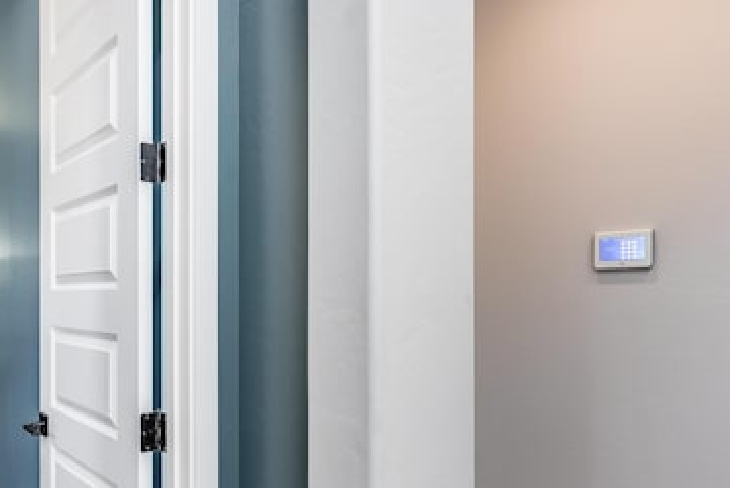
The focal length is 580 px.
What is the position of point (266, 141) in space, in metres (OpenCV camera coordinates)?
(-0.20, -0.20, 1.15)

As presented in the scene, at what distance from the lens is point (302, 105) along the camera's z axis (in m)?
1.07

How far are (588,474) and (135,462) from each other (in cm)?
184

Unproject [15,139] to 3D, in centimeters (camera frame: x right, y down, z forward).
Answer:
(-153, -46, 237)

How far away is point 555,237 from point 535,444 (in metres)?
0.86

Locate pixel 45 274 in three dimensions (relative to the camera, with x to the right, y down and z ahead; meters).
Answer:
(-1.00, 0.09, 1.68)

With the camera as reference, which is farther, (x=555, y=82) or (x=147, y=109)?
(x=555, y=82)

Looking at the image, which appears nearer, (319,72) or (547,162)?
(319,72)

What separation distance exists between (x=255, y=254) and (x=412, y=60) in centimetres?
47

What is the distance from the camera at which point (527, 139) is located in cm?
267

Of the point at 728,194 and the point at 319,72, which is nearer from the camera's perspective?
the point at 319,72

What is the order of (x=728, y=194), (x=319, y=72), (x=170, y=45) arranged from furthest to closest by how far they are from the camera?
(x=728, y=194), (x=170, y=45), (x=319, y=72)

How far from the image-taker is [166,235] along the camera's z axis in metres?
1.18

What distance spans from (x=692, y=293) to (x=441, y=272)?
1.59 m

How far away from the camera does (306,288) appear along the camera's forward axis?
3.37 ft

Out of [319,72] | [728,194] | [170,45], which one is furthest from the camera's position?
[728,194]

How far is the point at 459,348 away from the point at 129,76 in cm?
93

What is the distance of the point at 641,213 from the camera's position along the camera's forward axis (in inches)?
92.0

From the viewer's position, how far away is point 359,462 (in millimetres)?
844

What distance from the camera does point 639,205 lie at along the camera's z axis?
2.35 meters

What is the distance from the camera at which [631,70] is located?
7.87 feet

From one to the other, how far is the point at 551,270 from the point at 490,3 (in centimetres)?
122

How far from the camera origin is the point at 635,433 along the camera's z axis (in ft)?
7.44
